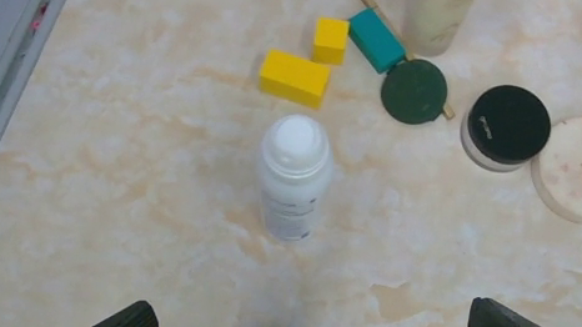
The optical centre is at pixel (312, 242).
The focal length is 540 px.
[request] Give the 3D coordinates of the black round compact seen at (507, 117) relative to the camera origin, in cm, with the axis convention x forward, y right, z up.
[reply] (40.9, 14.8, 9.5)
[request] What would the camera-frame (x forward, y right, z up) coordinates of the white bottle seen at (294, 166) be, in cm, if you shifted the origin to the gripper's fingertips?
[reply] (11.5, -0.9, 5.6)
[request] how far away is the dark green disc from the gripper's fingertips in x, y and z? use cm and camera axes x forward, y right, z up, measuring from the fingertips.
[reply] (28.1, 8.2, 14.6)
